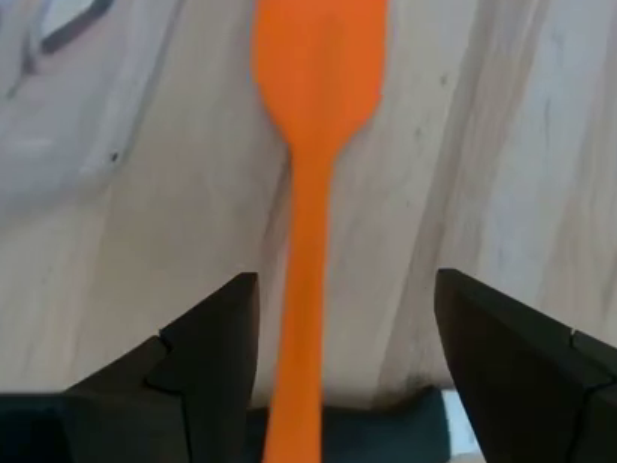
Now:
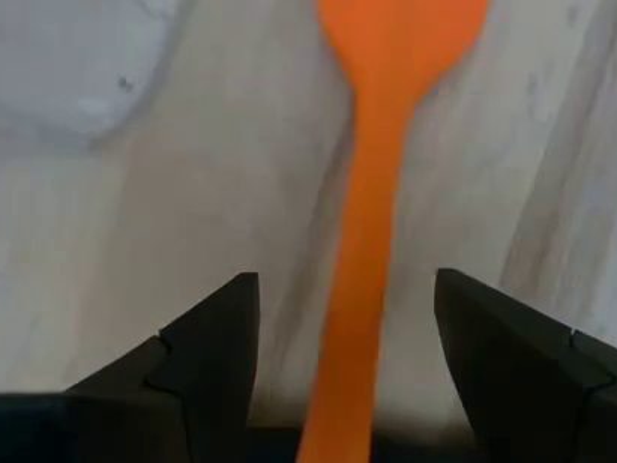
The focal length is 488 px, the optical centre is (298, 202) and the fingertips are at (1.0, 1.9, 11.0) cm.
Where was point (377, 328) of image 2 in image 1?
[320, 320]
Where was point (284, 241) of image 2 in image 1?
[240, 256]
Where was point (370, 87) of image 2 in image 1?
[302, 145]
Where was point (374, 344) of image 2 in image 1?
[318, 333]
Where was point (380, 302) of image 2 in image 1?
[321, 299]
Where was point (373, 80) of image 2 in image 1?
[304, 140]
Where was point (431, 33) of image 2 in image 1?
[343, 100]
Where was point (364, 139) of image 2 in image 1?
[300, 182]
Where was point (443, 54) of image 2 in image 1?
[355, 120]
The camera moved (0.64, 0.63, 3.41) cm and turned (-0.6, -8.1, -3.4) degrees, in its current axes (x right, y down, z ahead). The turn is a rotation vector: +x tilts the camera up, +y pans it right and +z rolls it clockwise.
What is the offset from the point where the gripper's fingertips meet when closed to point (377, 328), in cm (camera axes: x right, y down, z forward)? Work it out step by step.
Match in image 1: (320, 320)
Lens distortion: small
With the camera's turn undone = (320, 320) rotated by (0.6, 8.1, 3.4) degrees = (383, 320)
Parallax in y = 320 - 328 = -8 px, too small to triangulate
Estimated depth ~ 10.7 cm
Right of the camera = (x - centre x) * depth / focal length = (377 - 298) * 10.7 / 488 = 1.7 cm
Down from the camera = (y - centre y) * depth / focal length = (328 - 202) * 10.7 / 488 = 2.8 cm
From the fingertips = (right, down, depth) - fingertips = (1.7, 2.8, 10.7) - (1.0, 1.9, 11.0) = (0.7, 0.9, -0.3) cm
Between the fingers? yes
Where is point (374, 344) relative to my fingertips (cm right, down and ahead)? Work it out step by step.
Match in image 1: (318, 333)
Lens distortion: small
With the camera's turn undone = (318, 333) rotated by (0.6, 8.1, 3.4) degrees = (380, 332)
Parallax in y = 332 - 344 = -12 px
Pixels from centre = 332 - 202 = 130 px
Depth = (focal length * move down - pixels from centre * move ahead) / parallax = (488 * 0.63 - 130 * 3.41) / (-12) = (307.44 - 443.3) / (-12) = -135.86 / (-12) = 11.3 cm
Right of the camera = (x - centre x) * depth / focal length = (374 - 298) * 11.3 / 488 = 1.8 cm
Down from the camera = (y - centre y) * depth / focal length = (344 - 202) * 11.3 / 488 = 3.3 cm
From the fingertips = (right, down, depth) - fingertips = (1.8, 3.3, 11.3) - (1.0, 1.9, 11.0) = (0.8, 1.4, 0.3) cm
Between the fingers? maybe
